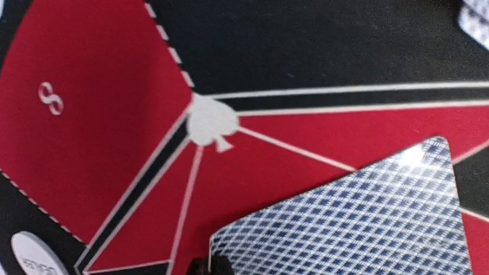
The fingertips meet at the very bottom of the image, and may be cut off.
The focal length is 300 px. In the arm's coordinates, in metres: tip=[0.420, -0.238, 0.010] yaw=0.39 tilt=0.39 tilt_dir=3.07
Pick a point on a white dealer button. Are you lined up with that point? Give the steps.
White dealer button: at (42, 265)
Spot straight below the gripper: (213, 262)
Gap right in the picture: about -0.101 m
Gap up in the picture: about -0.042 m
Picture right, in the arm's axes = (cos(yaw), sin(yaw)) = (cos(0.39), sin(0.39)) = (0.925, 0.380)
Picture up, in the arm's axes = (-sin(yaw), cos(yaw)) = (-0.380, 0.925)
Move = gap right * picture right + gap up * picture up = -0.101 * (0.925, 0.380) + (-0.042) * (-0.380, 0.925) = (-0.077, -0.077) m
Target = tip + move = (0.420, -0.238) + (-0.077, -0.077) = (0.343, -0.315) m
Distance to move = sqrt((-0.077)^2 + (-0.077)^2) = 0.109 m
Lined up (within 0.02 m)? 0.109 >= 0.02, so no
